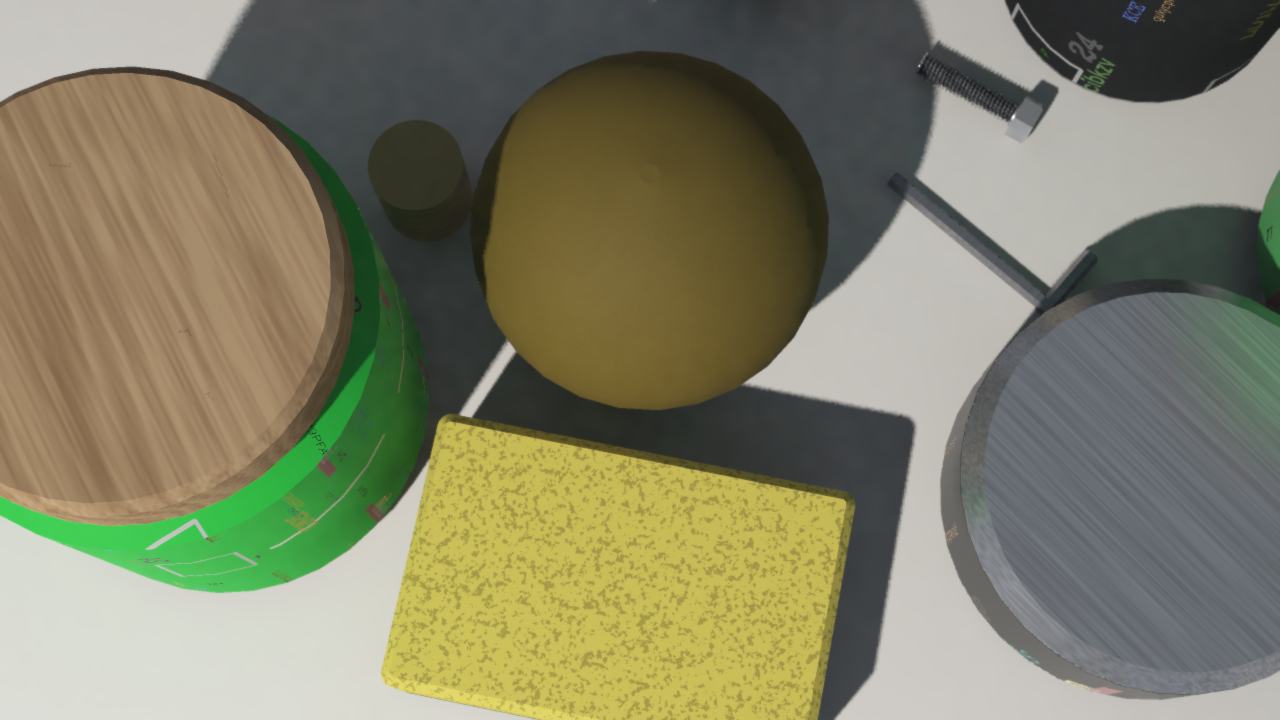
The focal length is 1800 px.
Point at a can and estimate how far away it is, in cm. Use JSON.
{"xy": [1127, 491], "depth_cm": 35.9}
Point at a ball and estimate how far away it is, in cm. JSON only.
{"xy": [649, 230], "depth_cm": 33.3}
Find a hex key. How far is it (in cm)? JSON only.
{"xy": [990, 256], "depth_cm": 40.3}
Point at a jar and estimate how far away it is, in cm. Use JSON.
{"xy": [193, 336], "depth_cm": 29.9}
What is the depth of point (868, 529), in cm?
39.3
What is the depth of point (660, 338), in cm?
34.1
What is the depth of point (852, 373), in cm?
40.1
